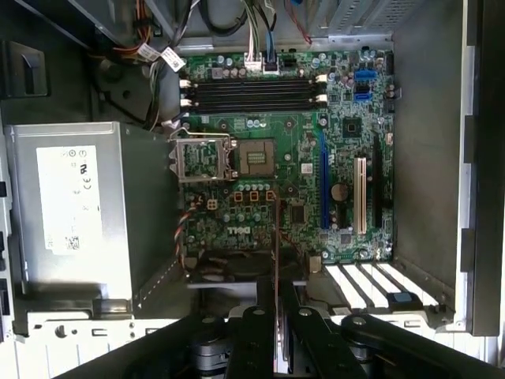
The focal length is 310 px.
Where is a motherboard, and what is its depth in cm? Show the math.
Pixel: (301, 125)
Endpoints: (177, 153), (392, 157)
Size in pixels = sqrt((392 - 177)**2 + (157 - 153)**2) = 215 px
Real size ~ 24.4 cm
Distance from the camera = focal length * real size / size in pixels = 310 * 24.4 / 215 = 35.2 cm
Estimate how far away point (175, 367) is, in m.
0.10
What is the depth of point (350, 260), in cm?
37.1
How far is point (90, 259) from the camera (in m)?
0.23
